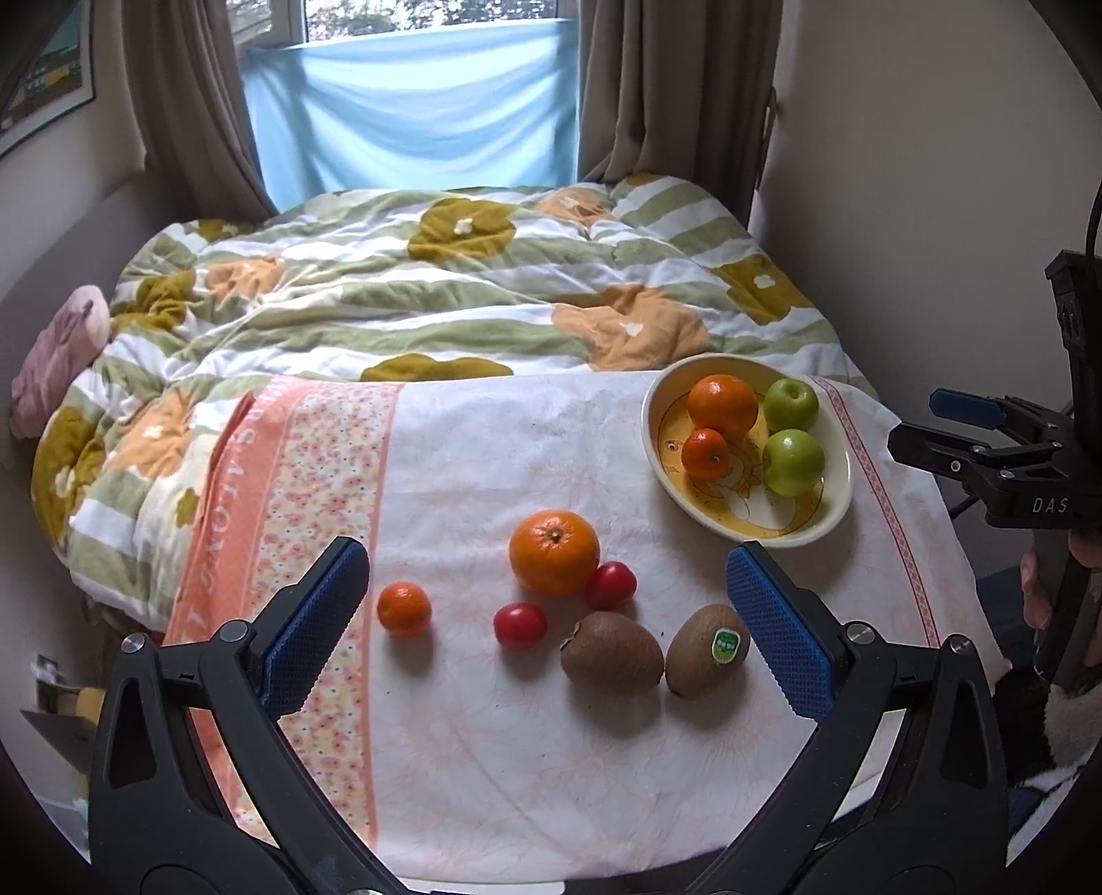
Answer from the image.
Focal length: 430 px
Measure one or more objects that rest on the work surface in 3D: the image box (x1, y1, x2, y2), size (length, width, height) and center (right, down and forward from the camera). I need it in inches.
brown kiwi: [560, 611, 664, 697], [2.4, 1.7, 1.6], [1.5, 5.1, 9.1] in

